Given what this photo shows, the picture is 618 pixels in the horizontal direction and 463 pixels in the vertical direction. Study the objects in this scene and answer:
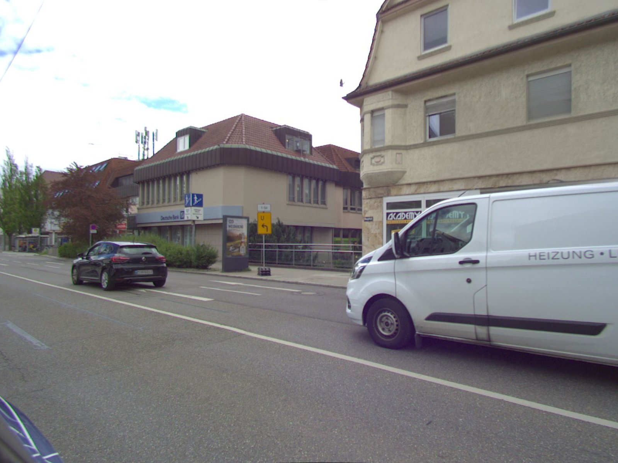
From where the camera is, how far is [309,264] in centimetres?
2432

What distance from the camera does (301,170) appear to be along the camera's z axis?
31823 mm

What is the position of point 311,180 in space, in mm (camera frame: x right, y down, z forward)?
(204, -4287, 33340)

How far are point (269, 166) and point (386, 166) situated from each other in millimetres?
16388

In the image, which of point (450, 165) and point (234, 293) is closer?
point (234, 293)

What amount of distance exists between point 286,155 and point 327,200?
230 inches

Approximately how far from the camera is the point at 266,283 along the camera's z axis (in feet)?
48.1

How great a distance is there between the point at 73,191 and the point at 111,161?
1116 inches

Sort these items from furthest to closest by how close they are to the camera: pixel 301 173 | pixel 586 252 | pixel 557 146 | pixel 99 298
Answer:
pixel 301 173 → pixel 557 146 → pixel 99 298 → pixel 586 252

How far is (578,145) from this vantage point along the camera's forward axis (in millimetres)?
10468

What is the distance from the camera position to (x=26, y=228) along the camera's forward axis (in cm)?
6199

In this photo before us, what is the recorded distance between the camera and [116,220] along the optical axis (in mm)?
35823

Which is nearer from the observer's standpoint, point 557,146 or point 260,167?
point 557,146

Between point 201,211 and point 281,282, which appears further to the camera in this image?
point 201,211

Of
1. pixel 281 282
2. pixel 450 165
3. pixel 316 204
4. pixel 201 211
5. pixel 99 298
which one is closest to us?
pixel 99 298

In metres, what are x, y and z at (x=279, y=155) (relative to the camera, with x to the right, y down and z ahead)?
(-2.31, -5.81, 30.37)

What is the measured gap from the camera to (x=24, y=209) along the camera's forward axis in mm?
56810

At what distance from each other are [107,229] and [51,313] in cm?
2693

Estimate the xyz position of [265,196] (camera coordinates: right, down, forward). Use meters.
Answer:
(-3.33, -2.59, 29.53)

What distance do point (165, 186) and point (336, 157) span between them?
1706 cm

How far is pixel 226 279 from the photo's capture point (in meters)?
16.5

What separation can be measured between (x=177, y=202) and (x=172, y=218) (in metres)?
1.45

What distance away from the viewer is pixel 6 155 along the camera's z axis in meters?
72.3
